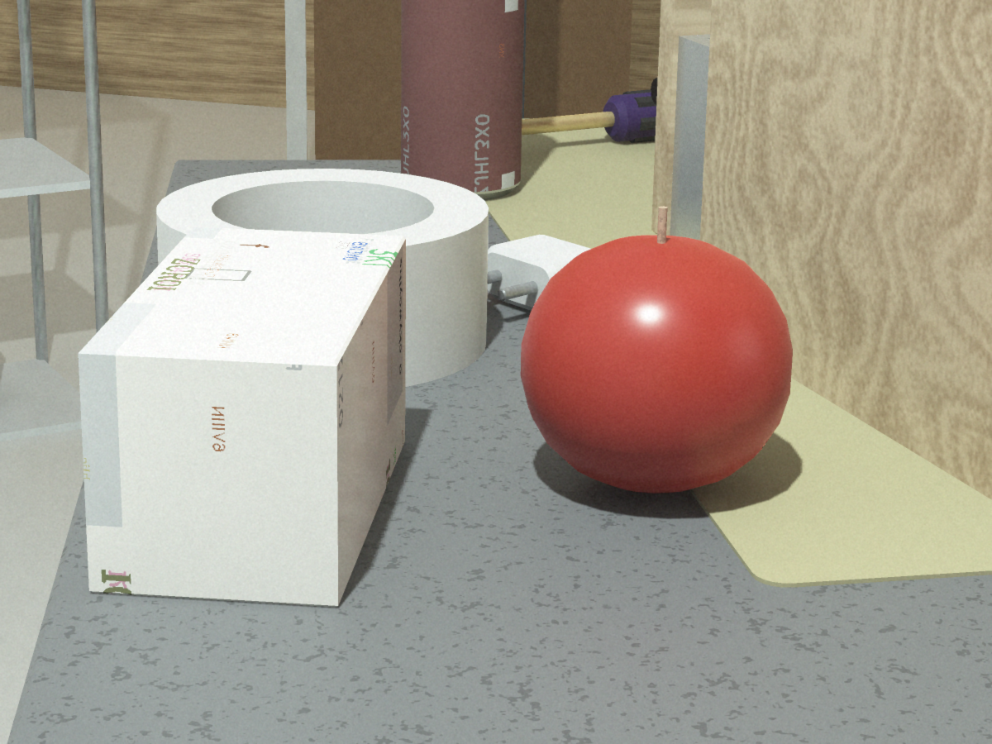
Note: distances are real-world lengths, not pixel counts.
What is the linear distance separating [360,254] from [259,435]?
100 mm

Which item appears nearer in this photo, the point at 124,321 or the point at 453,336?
the point at 124,321

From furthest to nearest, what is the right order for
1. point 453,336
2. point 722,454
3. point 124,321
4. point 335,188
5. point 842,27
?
point 335,188 > point 453,336 > point 842,27 > point 722,454 > point 124,321

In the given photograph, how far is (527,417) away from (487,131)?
0.27 metres

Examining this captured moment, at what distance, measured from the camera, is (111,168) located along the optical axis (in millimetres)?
3967

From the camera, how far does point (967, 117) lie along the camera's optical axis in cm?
61.3

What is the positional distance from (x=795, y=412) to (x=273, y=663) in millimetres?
235

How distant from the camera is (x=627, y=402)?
0.59 m

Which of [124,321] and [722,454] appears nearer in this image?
[124,321]

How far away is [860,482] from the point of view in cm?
63.4

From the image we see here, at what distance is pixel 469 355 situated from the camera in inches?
28.80

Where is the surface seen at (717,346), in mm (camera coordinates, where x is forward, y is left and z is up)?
(586, -60, 7)

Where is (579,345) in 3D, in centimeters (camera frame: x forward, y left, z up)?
(59.1, -2.3, 0.7)

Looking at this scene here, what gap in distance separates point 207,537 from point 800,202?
0.831 feet

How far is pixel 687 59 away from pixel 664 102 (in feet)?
0.08

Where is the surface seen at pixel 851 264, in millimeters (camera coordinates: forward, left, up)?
(680, -112, 34)

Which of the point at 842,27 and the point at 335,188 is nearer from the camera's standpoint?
the point at 842,27

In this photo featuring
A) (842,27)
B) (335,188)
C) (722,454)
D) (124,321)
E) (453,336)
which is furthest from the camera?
(335,188)

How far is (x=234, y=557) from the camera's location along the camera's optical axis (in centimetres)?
54.7

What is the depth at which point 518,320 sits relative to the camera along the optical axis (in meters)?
0.78

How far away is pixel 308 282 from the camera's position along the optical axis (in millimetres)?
592

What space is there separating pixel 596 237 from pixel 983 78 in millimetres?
300

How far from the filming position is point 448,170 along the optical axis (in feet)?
3.06
